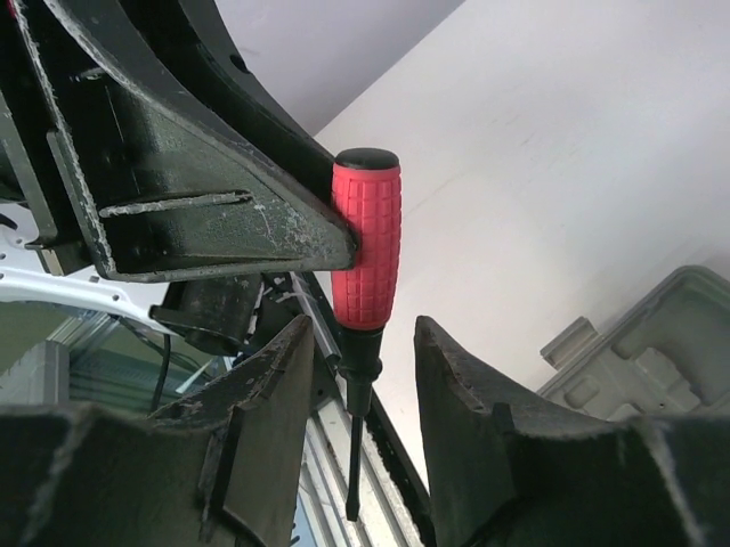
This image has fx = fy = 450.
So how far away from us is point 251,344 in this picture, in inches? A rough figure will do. around 17 inches
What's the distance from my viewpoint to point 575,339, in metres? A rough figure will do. around 0.31 metres
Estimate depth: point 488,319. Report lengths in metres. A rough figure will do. around 0.39 metres
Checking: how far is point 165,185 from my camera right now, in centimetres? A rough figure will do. around 14 centimetres
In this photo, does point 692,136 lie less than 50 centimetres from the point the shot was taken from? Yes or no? yes
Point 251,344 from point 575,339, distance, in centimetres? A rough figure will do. around 29 centimetres
